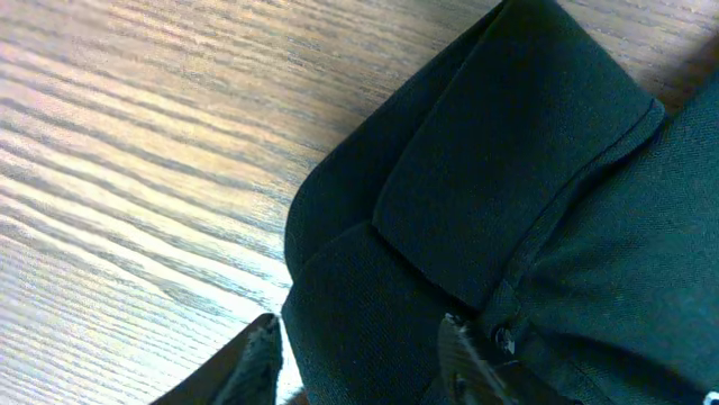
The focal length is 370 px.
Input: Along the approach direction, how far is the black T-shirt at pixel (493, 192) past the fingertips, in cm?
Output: about 4.1 centimeters
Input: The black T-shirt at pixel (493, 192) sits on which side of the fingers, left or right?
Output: right
